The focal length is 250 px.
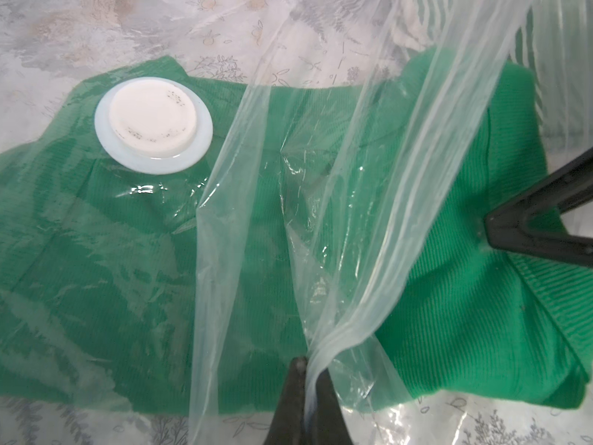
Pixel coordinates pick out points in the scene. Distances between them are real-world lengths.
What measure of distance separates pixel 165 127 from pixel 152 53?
85mm

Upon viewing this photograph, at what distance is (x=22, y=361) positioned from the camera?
11.3cm

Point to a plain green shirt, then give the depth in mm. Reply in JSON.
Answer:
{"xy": [97, 250], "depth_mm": 125}

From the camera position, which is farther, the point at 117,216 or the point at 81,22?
the point at 81,22

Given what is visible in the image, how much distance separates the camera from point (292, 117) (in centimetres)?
16.8

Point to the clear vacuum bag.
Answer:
(387, 154)

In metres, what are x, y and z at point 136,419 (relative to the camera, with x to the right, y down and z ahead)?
(-0.071, 0.082, 0.112)

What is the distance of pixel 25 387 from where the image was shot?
0.368 ft

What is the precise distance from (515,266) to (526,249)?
0.053ft

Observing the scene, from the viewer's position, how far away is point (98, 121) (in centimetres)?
13.5

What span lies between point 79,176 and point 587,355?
259 mm

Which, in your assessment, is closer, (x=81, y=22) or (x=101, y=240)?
(x=101, y=240)

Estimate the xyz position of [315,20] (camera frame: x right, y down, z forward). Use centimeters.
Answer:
(1.5, -15.5, 20.4)

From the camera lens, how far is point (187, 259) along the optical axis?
0.423 feet

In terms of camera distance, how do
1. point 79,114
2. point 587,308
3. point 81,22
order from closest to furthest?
point 587,308 < point 79,114 < point 81,22

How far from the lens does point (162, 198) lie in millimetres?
135

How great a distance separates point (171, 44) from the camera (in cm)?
18.7

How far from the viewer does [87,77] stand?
0.568 ft

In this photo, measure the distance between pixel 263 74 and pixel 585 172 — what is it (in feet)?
0.594
